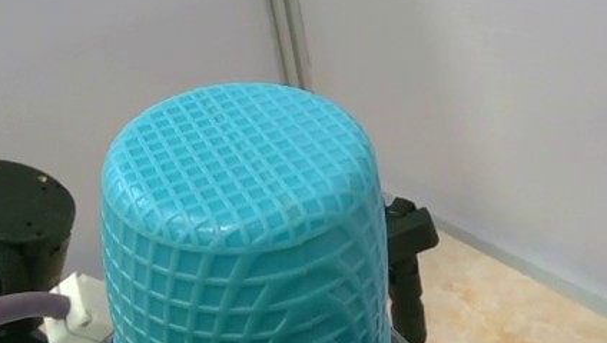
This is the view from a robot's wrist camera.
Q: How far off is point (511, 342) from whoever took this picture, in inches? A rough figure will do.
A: ~23 inches
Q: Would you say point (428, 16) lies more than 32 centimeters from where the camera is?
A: yes
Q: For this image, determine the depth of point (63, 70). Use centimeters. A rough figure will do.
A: ~71 centimeters
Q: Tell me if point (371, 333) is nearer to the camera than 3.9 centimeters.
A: no
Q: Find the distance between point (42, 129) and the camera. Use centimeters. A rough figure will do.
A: ~72 centimeters
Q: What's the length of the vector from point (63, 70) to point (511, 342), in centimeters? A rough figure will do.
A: ~56 centimeters
